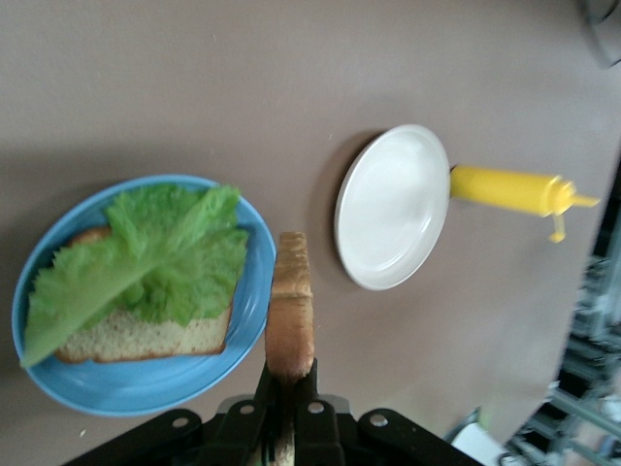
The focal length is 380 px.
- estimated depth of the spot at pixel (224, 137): 31.7 centimetres
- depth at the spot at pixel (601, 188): 104.2 centimetres
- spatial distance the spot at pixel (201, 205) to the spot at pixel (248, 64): 12.9 centimetres
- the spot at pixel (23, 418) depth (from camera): 27.6 centimetres
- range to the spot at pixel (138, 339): 29.0 centimetres
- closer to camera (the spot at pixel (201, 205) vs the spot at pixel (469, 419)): The spot at pixel (201, 205)
